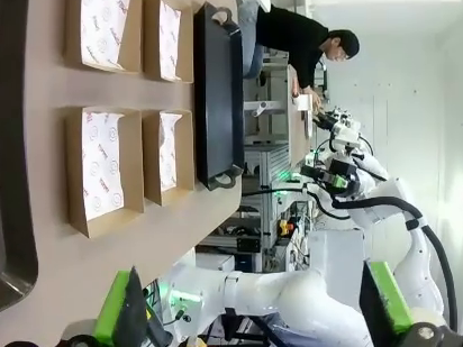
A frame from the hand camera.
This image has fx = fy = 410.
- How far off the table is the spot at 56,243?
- 0 centimetres
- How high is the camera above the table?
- 30 centimetres
